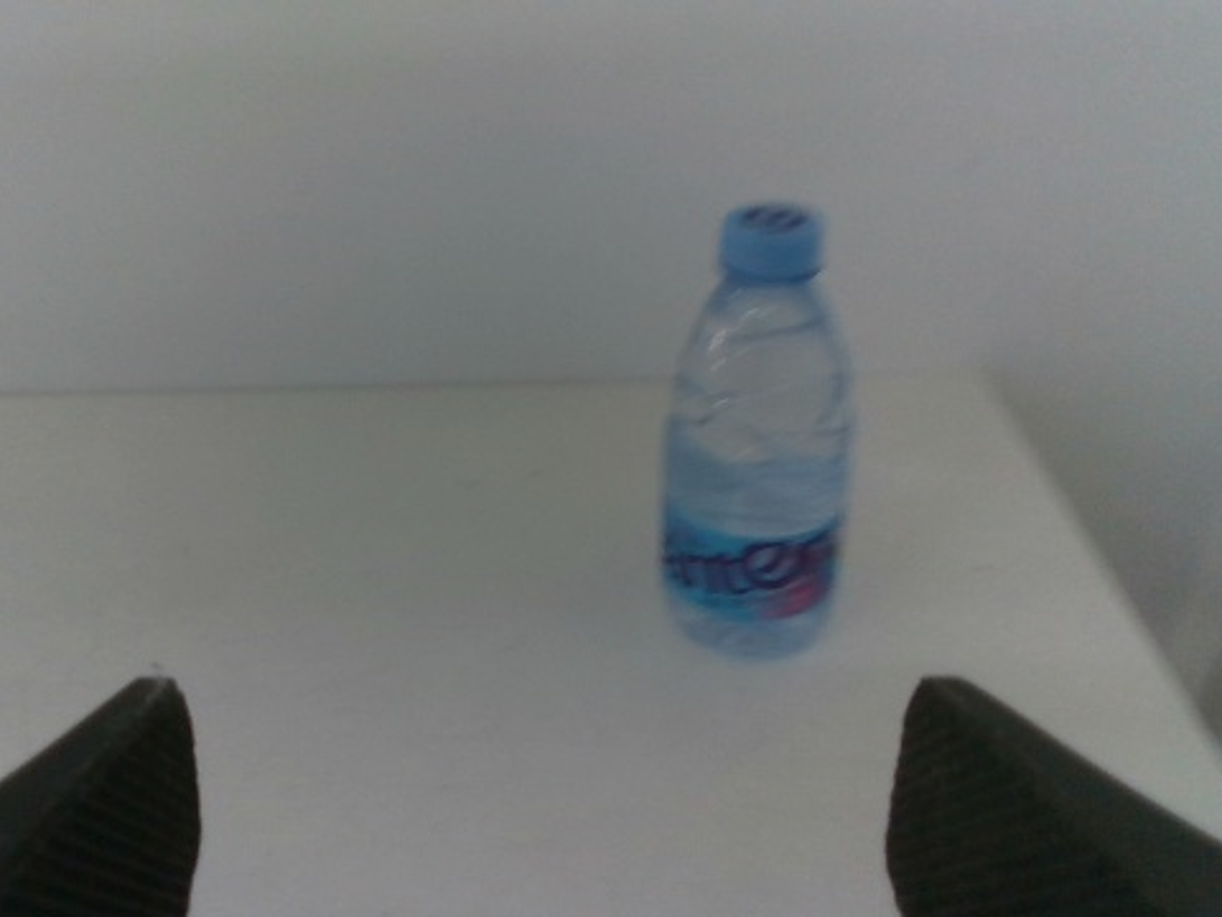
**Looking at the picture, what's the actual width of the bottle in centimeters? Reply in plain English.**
Around 6.0cm, I'd say.

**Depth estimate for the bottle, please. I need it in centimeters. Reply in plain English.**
Close to 36.9cm.

